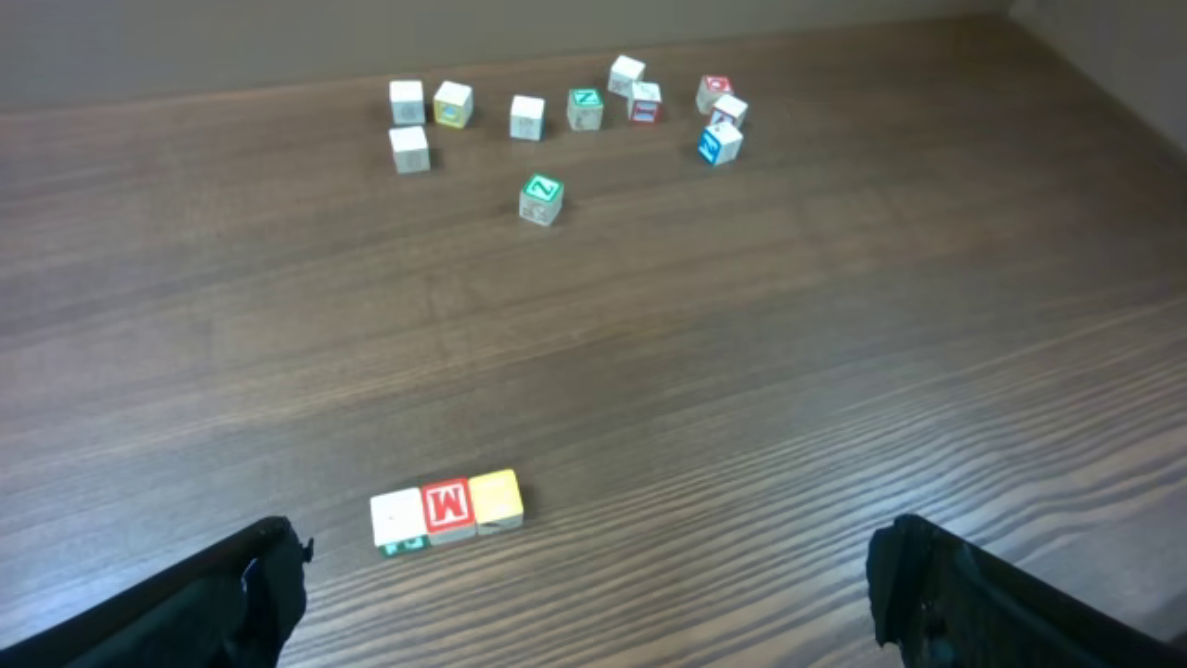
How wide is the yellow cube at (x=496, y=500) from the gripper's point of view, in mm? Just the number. 30
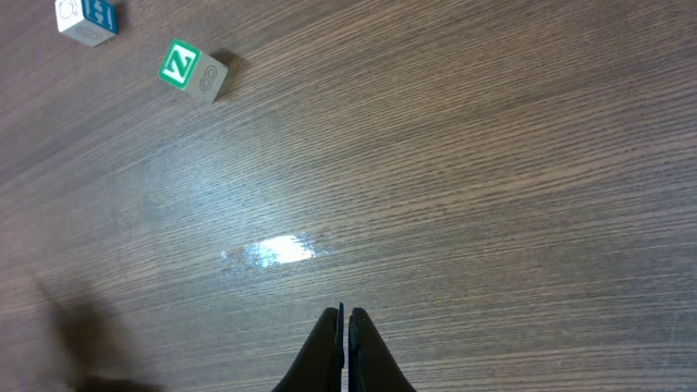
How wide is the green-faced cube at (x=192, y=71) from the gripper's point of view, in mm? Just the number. 29
